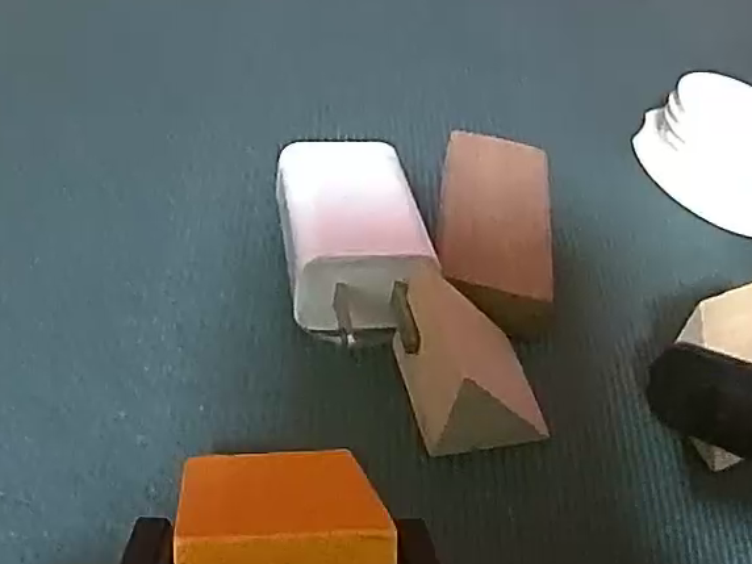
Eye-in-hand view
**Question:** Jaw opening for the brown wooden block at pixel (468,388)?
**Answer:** 2.3 cm

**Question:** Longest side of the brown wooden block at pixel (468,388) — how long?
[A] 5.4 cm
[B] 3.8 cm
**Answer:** B

